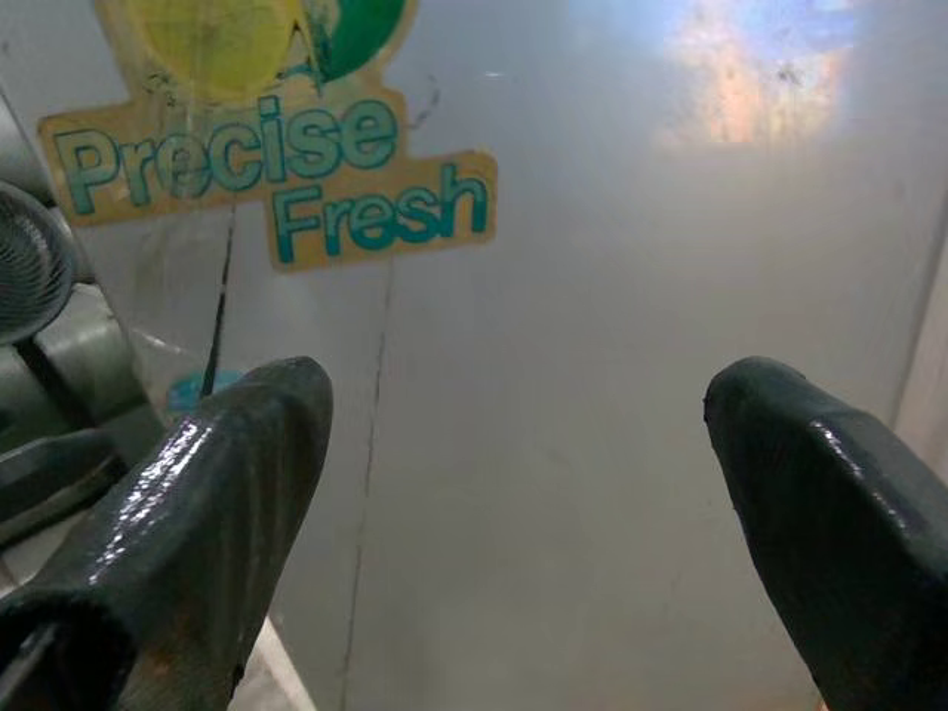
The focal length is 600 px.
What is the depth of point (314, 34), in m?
0.22
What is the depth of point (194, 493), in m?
0.06
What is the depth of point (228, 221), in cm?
24.8
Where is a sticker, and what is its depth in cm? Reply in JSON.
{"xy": [261, 102], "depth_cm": 22.7}
